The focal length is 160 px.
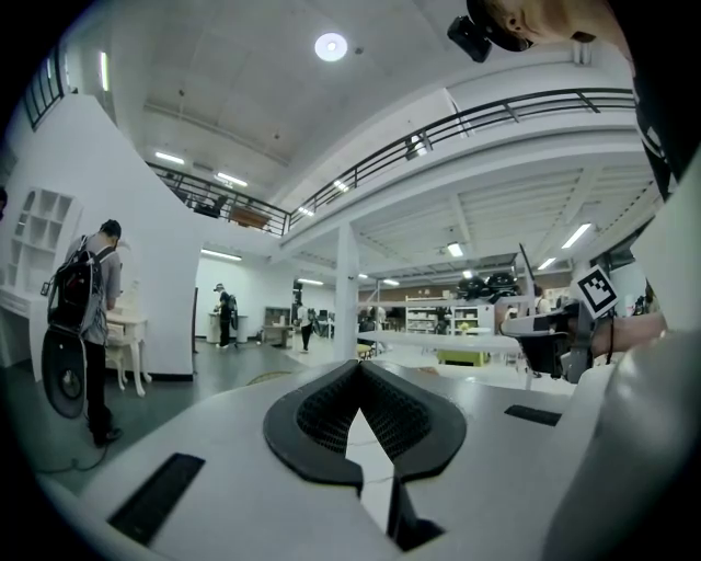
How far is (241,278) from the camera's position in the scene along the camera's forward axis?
422.8 centimetres

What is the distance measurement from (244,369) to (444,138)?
4521 mm

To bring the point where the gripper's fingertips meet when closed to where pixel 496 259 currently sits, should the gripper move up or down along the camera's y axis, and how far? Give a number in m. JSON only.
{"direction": "up", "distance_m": 0.256}

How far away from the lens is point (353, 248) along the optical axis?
7.977ft

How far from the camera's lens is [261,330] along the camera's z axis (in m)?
4.42

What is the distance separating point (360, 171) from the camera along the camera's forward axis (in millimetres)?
2735

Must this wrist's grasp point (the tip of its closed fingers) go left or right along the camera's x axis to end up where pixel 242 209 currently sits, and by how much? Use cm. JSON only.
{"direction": "left", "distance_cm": 273.9}

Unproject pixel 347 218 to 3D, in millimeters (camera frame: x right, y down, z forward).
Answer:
(-112, -928, 2453)

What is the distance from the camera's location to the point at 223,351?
2.82 meters

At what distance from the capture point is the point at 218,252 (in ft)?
11.78

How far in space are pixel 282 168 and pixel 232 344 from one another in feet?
19.63

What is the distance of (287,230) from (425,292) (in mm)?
5220

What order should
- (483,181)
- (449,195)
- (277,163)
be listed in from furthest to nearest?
1. (277,163)
2. (449,195)
3. (483,181)

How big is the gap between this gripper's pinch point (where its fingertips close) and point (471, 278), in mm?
1795

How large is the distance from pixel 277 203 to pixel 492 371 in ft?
24.36

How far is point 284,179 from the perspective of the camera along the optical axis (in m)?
5.28

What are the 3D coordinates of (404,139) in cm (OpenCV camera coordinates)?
(80.4, -226.5, 216.7)

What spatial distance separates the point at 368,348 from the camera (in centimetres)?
262.1

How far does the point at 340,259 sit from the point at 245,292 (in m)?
3.54

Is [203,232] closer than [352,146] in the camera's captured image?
Yes

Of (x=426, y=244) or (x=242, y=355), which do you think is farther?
(x=426, y=244)

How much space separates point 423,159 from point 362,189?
3.043ft

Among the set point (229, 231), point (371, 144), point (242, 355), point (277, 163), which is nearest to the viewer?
point (242, 355)

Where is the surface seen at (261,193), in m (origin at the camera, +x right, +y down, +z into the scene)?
(-4.068, -3.724, 6.176)

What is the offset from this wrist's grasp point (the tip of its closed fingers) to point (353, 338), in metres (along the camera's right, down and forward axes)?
(-0.033, 0.752, 2.077)

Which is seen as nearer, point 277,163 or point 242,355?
point 242,355

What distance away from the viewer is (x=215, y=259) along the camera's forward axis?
12.205 feet
